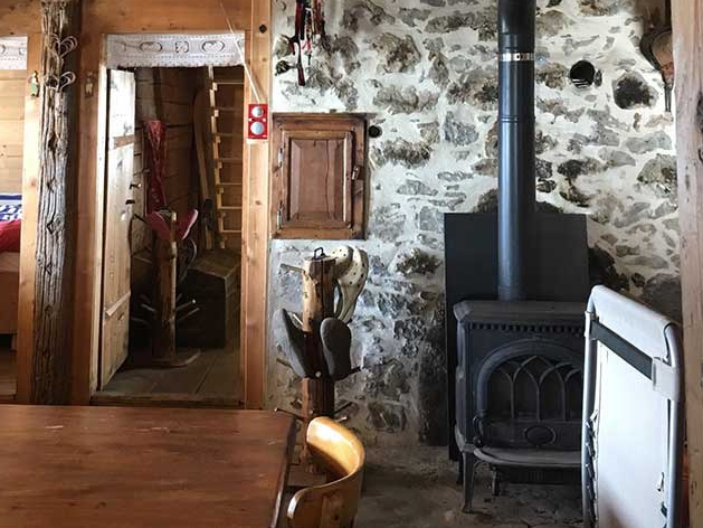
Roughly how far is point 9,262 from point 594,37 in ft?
12.0

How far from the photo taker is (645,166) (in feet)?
11.7

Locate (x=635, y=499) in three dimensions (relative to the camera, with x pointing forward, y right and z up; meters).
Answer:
(1.60, 0.63, -0.52)

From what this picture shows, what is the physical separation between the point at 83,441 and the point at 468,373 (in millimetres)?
1762

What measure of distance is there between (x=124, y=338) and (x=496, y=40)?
287 cm

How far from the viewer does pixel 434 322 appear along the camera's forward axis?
141 inches

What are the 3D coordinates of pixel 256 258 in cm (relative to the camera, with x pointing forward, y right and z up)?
(360, -50, 3)

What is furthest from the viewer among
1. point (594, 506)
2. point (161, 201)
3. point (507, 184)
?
point (161, 201)

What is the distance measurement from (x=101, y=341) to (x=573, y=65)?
9.63ft

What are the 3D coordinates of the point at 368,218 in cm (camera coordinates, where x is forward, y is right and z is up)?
(358, 8, 23)

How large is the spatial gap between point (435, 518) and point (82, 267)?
2.24 meters

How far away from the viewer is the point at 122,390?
3.93 m

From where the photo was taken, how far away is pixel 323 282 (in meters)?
2.56

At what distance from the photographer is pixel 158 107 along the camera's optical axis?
539 centimetres

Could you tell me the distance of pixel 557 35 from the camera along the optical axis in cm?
353

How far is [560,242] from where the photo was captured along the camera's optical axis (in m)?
3.49

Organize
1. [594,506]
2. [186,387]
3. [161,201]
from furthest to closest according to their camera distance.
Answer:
1. [161,201]
2. [186,387]
3. [594,506]

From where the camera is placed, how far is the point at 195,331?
16.9ft

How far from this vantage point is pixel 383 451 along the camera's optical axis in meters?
3.55

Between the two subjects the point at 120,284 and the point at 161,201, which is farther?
the point at 161,201

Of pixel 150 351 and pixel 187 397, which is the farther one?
pixel 150 351

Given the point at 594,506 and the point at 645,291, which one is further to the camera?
the point at 645,291

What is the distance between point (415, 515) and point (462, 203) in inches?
59.9
